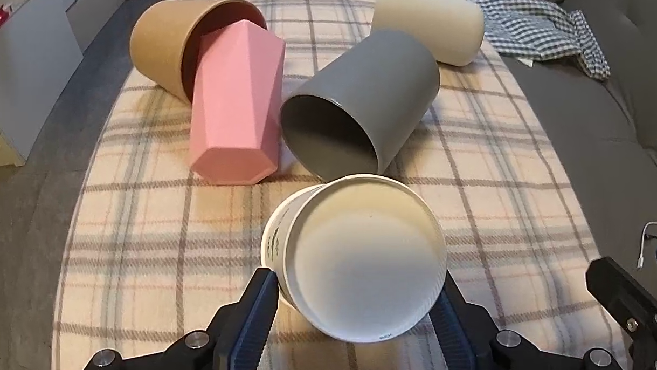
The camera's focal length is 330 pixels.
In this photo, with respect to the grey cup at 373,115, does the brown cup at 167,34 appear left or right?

Left

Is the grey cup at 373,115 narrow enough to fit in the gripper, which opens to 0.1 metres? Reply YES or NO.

YES

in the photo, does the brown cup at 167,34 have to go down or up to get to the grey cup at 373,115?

Down

